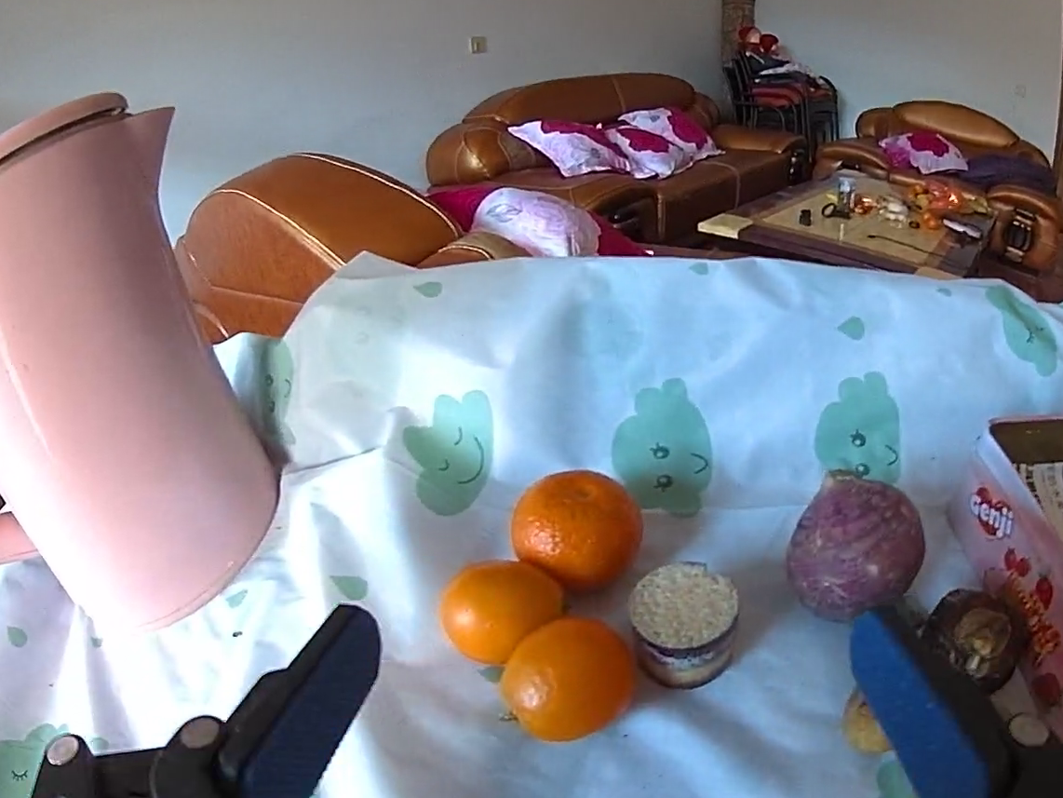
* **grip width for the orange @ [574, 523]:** 1.7 in
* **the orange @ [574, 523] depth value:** 7.3 in
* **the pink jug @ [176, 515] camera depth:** 7.3 in
